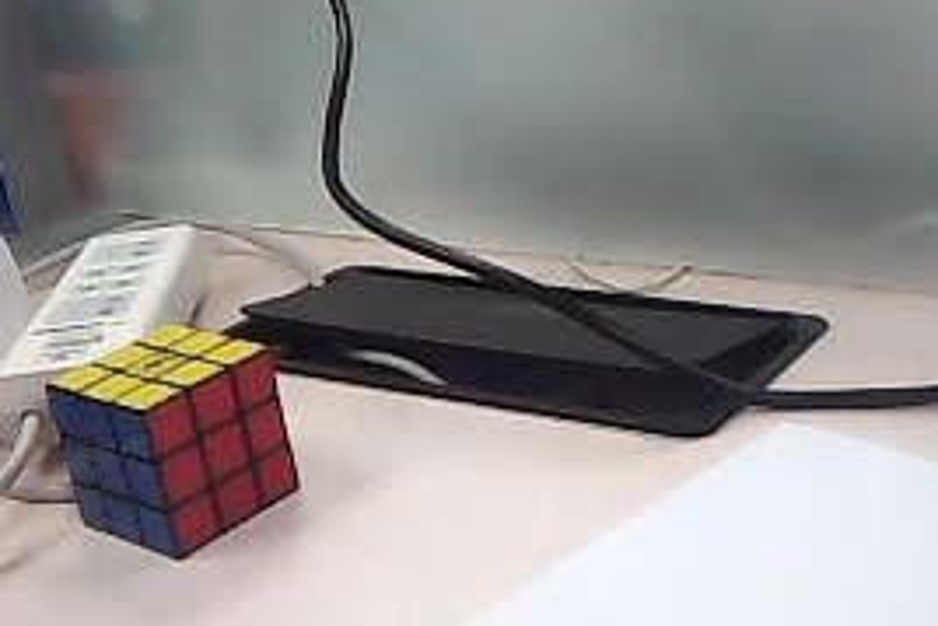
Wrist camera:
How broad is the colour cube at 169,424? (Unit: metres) Around 0.078 metres across.
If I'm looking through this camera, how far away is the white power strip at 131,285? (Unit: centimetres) It's about 70.5 centimetres away.
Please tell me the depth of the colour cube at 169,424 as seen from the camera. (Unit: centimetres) 53.6 centimetres or so.
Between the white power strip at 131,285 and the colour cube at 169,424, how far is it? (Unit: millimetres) About 184 millimetres.
